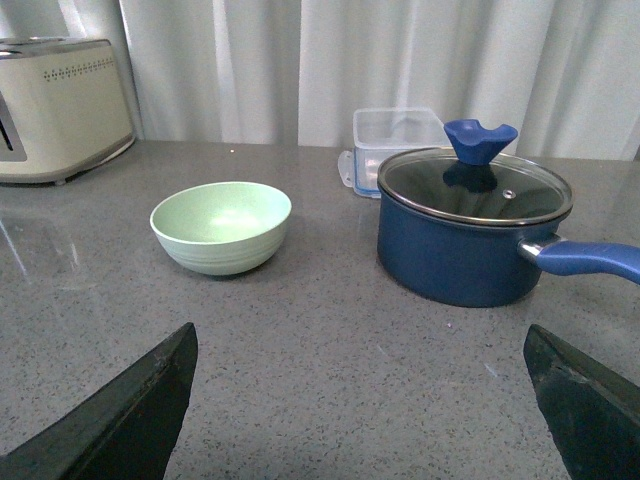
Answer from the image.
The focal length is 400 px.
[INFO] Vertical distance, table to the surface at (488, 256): 0.059m
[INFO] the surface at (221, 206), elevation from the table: 0.036m
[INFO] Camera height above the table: 0.228m
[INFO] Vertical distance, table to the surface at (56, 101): 0.117m
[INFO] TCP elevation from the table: 0.157m
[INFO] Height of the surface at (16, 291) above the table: 0.000m
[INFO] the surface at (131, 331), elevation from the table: 0.000m
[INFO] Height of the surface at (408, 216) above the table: 0.078m
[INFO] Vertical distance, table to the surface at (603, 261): 0.087m
